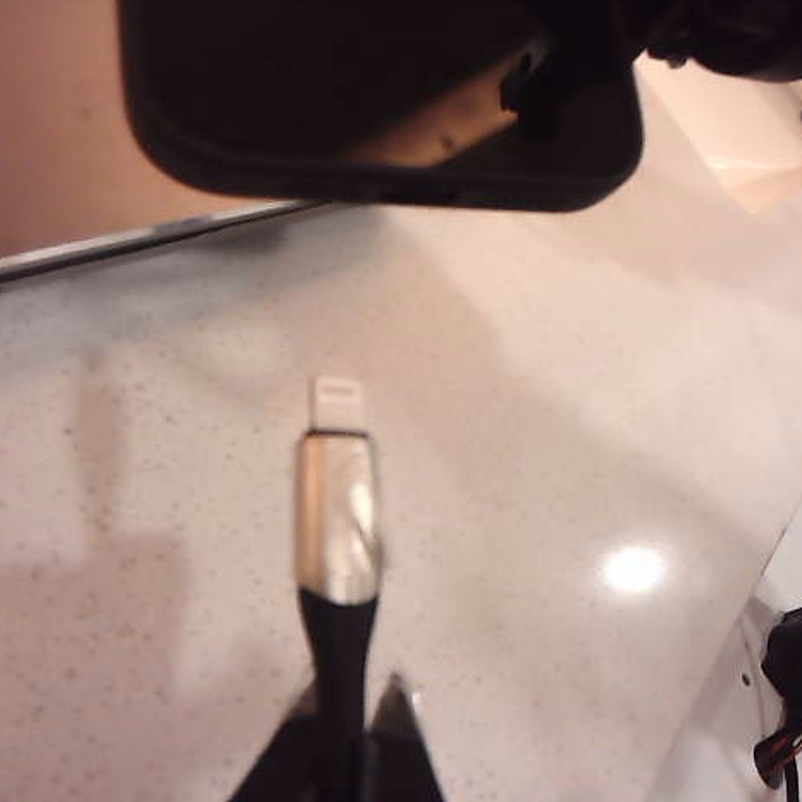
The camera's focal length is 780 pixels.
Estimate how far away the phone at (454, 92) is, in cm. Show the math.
True size ≈ 7.4 cm
Edges: (126, 92), (635, 92)
Size in the image = 635 - 126 = 509 px
Distance = focal length * true size / size in the image = 780 * 7.4 / 509 = 11.3 cm
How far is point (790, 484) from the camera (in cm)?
37.6
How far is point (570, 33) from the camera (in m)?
0.121
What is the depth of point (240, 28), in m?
0.099
